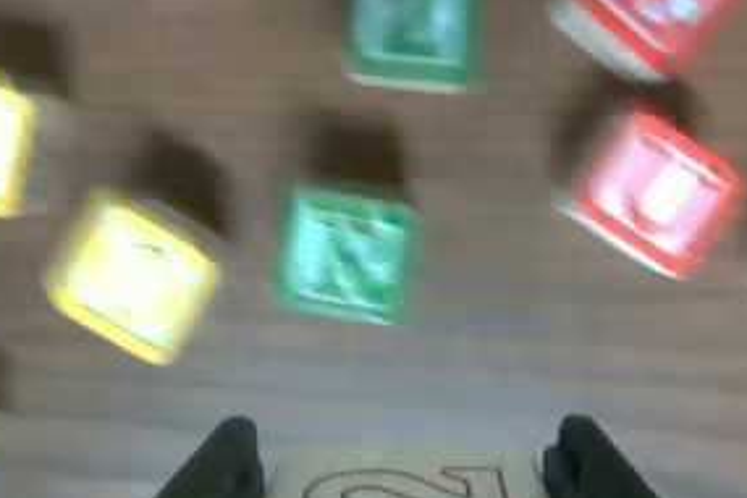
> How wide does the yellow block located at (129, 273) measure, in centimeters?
3.8 cm
